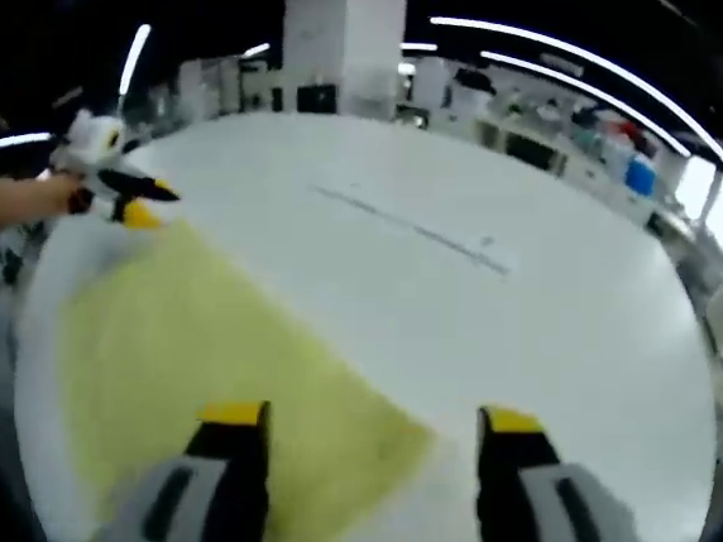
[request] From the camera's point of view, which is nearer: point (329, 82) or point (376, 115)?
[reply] point (329, 82)
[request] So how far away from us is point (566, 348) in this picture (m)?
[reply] 0.172
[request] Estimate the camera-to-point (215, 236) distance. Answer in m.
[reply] 0.278
